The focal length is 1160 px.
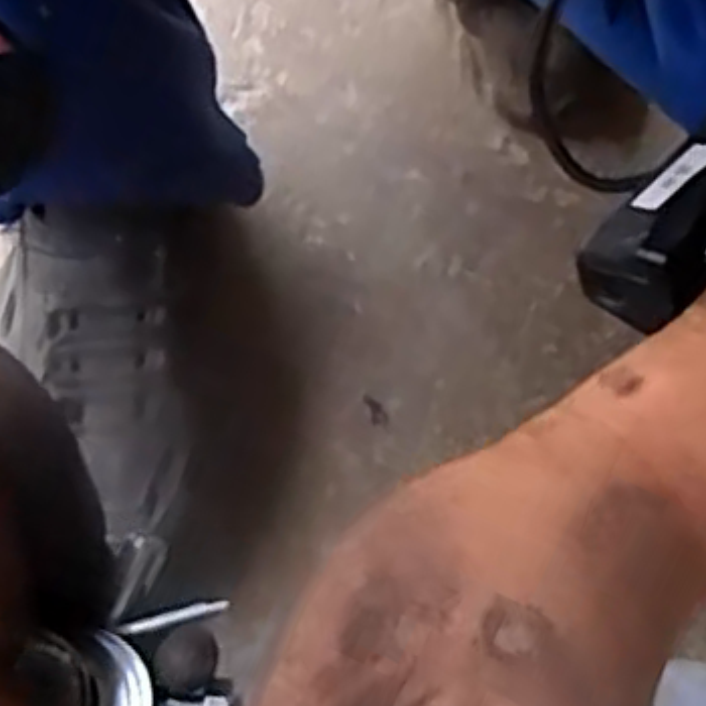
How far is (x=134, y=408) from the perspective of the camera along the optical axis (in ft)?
1.58

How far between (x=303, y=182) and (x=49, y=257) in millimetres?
162

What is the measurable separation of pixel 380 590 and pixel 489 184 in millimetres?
431

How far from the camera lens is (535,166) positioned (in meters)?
0.62

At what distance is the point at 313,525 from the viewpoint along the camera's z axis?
520 mm

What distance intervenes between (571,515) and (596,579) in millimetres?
13

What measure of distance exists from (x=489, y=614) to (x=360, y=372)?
356 millimetres

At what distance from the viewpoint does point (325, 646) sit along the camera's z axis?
209mm

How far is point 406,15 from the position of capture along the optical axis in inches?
26.00

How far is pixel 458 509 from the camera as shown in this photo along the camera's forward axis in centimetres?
22.0

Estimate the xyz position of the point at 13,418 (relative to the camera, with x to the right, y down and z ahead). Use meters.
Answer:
(-0.081, 0.015, 0.272)

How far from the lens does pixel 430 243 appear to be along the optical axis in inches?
23.57

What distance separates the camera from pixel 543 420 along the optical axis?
0.24 m

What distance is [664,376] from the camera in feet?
0.78

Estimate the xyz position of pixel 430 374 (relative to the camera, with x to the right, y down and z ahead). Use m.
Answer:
(0.036, 0.011, 0.562)

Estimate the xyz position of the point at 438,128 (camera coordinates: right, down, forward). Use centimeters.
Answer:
(4.3, -11.4, 63.2)
